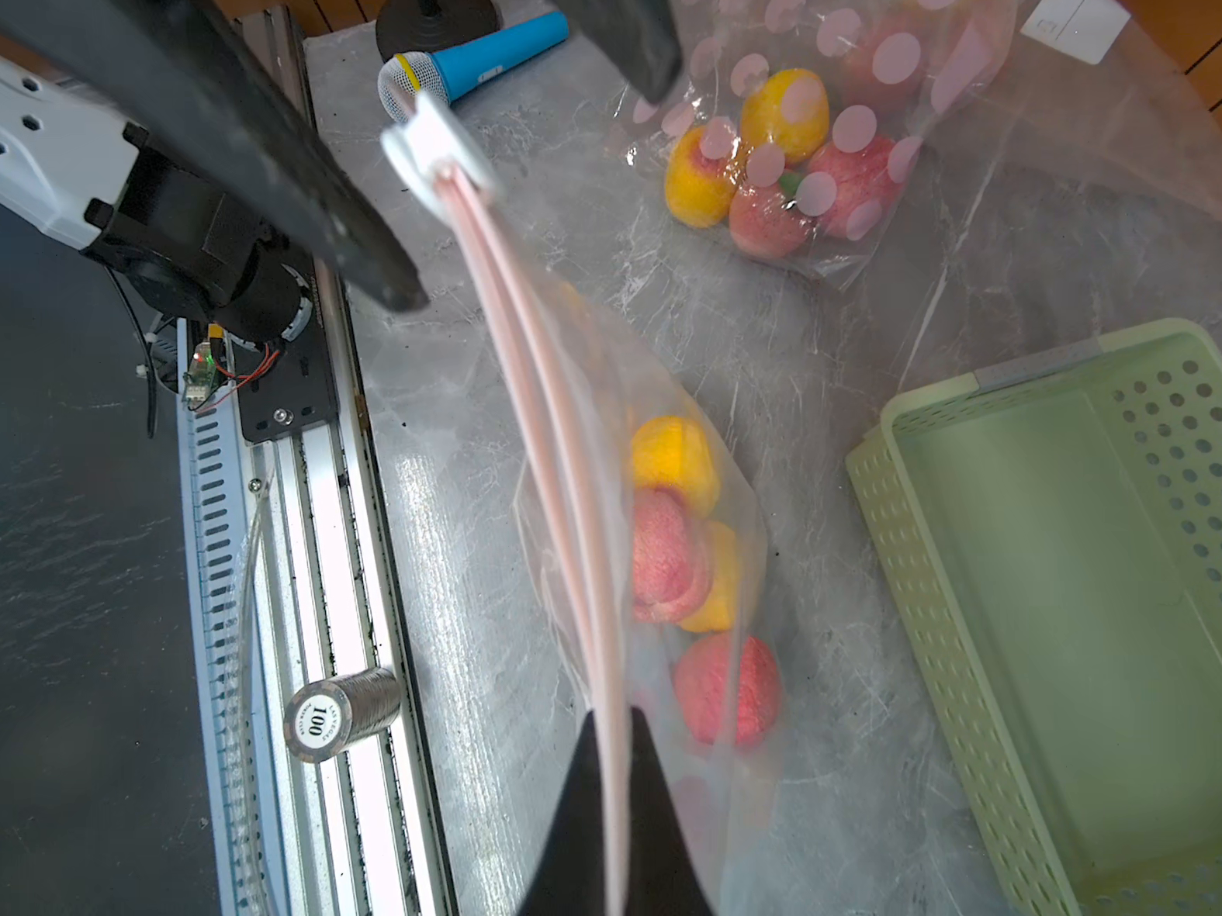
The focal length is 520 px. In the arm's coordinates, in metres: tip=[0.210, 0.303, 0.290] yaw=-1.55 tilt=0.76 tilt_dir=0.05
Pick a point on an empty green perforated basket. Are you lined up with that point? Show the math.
Empty green perforated basket: at (1129, 598)
Spot straight below the gripper: (625, 643)
Error right in the picture ≈ 0.339 m
Error up in the picture ≈ 0.032 m
Picture right, in the arm's axes = (cos(yaw), sin(yaw)) = (cos(-1.55), sin(-1.55)) = (0.021, -1.000)
Picture up, in the arm's axes = (-sin(yaw), cos(yaw)) = (1.000, 0.021)
Move = error right · picture right + error up · picture up = 0.339 · (0.021, -1.000) + 0.032 · (1.000, 0.021) = (0.039, -0.338) m
New position = tip + move = (0.210, 0.303) + (0.039, -0.338) = (0.249, -0.035) m
Distance to move = √(0.039² + (-0.338)²) = 0.340 m
Lined up (within 0.02 m)? 0.340 ≥ 0.02, so no
